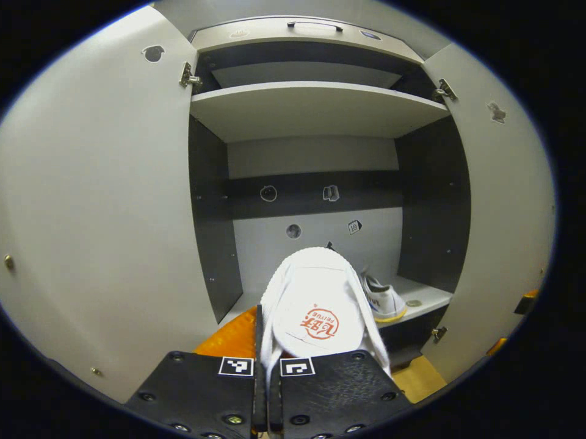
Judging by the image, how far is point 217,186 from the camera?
0.382 meters

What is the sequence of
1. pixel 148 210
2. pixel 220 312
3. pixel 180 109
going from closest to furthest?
1. pixel 148 210
2. pixel 180 109
3. pixel 220 312

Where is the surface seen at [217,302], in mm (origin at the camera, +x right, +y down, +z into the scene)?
(-138, 175, 311)

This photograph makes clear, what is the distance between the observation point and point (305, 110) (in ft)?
1.003

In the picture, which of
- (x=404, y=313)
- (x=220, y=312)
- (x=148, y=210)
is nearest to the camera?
(x=148, y=210)

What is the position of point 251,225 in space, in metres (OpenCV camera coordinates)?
(-0.106, 0.017, 0.488)

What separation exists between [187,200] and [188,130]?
0.114m

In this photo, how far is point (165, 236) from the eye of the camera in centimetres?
17.7

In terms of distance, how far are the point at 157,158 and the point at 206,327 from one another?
0.276m

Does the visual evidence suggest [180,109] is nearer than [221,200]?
Yes

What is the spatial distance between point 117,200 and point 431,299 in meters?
0.540

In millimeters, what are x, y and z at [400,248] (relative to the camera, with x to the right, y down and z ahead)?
(336, 99, 534)

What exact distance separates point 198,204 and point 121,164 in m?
0.179

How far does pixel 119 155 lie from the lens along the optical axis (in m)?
0.103

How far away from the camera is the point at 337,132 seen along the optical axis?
0.440 meters

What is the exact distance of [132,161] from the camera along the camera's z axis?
0.122 metres

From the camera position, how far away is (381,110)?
0.295 metres

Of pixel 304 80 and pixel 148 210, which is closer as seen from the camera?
pixel 148 210

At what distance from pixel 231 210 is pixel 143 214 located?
1.092 ft

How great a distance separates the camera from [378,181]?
1.680ft

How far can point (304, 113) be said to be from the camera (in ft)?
1.049

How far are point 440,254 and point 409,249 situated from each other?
131 millimetres

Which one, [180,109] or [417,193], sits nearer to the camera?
[180,109]
